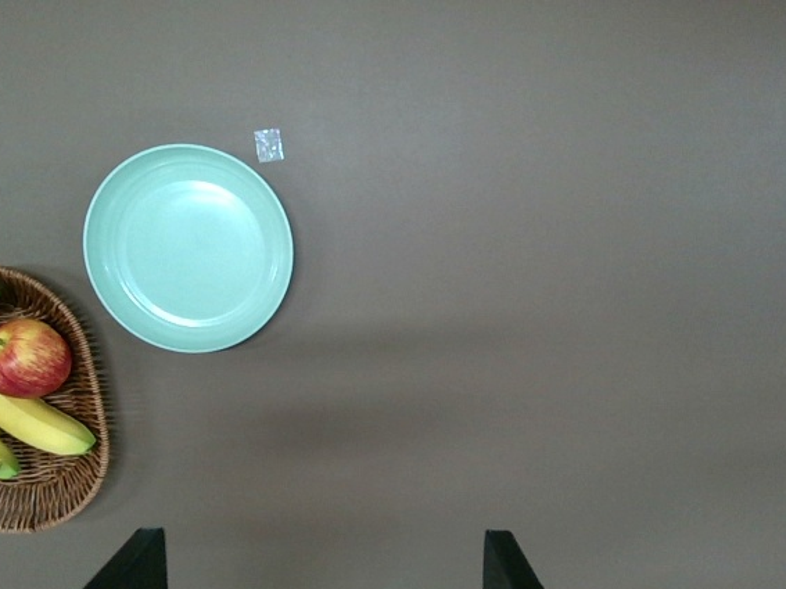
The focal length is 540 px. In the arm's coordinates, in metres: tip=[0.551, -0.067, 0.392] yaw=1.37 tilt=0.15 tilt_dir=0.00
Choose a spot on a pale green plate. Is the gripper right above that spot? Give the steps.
Pale green plate: at (187, 247)
Spot straight below the gripper: (338, 308)
Offset right in the image: about -0.147 m
Offset up in the image: about 0.066 m
Image right, in the arm's axes = (cos(yaw), sin(yaw)) = (cos(1.37), sin(1.37)) = (0.199, 0.980)
Image up, in the arm's axes = (-sin(yaw), cos(yaw)) = (-0.980, 0.199)
Move = offset right * image right + offset up * image up = -0.147 * (0.199, 0.980) + 0.066 * (-0.980, 0.199) = (-0.094, -0.131) m
New position = tip + move = (0.551, -0.067) + (-0.094, -0.131) = (0.457, -0.198) m
Length of the move = sqrt((-0.094)^2 + (-0.131)^2) = 0.161 m
Lined up (within 0.02 m)? 0.161 >= 0.02, so no
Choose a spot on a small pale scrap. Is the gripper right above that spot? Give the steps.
Small pale scrap: at (269, 144)
Spot straight below the gripper: (338, 308)
Offset right in the image: about -0.063 m
Offset up in the image: about 0.162 m
Image right, in the arm's axes = (cos(yaw), sin(yaw)) = (cos(1.37), sin(1.37)) = (0.199, 0.980)
Image up, in the arm's axes = (-sin(yaw), cos(yaw)) = (-0.980, 0.199)
Move = offset right * image right + offset up * image up = -0.063 * (0.199, 0.980) + 0.162 * (-0.980, 0.199) = (-0.171, -0.030) m
New position = tip + move = (0.551, -0.067) + (-0.171, -0.030) = (0.380, -0.097) m
Length of the move = sqrt((-0.171)^2 + (-0.030)^2) = 0.174 m
Lined up (within 0.02 m)? 0.174 >= 0.02, so no
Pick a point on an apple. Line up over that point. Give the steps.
Apple: at (21, 358)
Spot straight below the gripper: (338, 308)
Offset right in the image: about -0.285 m
Offset up in the image: about -0.024 m
Image right, in the arm's axes = (cos(yaw), sin(yaw)) = (cos(1.37), sin(1.37)) = (0.199, 0.980)
Image up, in the arm's axes = (-sin(yaw), cos(yaw)) = (-0.980, 0.199)
Move = offset right * image right + offset up * image up = -0.285 * (0.199, 0.980) + (-0.024) * (-0.980, 0.199) = (-0.033, -0.284) m
New position = tip + move = (0.551, -0.067) + (-0.033, -0.284) = (0.518, -0.351) m
Length of the move = sqrt((-0.033)^2 + (-0.284)^2) = 0.286 m
Lined up to begin with (within 0.02 m)? 0.286 >= 0.02, so no
